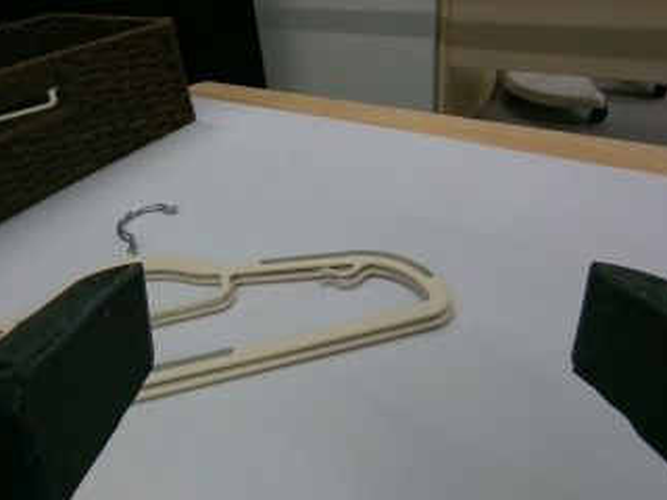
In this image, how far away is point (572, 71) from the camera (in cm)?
129.4

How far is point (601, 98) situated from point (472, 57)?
0.59 m

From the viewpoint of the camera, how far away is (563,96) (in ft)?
5.57

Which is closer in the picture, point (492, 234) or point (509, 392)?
point (509, 392)

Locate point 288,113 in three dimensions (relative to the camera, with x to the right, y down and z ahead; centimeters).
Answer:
(-5.5, -16.7, 55.1)

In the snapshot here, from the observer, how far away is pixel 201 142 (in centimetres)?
51.3

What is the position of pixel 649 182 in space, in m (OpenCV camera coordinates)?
(0.247, -0.053, 0.359)

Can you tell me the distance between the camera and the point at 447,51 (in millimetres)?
1454

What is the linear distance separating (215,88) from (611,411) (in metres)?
0.66

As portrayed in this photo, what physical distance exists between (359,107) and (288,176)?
213mm

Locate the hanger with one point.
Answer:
[297, 313]

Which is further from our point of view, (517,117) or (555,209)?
(517,117)

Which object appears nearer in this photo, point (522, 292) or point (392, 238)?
point (522, 292)

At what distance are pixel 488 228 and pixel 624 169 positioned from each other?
140 millimetres

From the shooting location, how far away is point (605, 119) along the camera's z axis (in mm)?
1723

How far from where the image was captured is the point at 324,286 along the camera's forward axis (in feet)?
1.00

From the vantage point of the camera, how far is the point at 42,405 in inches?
2.38

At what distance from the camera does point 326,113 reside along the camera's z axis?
1.918 feet
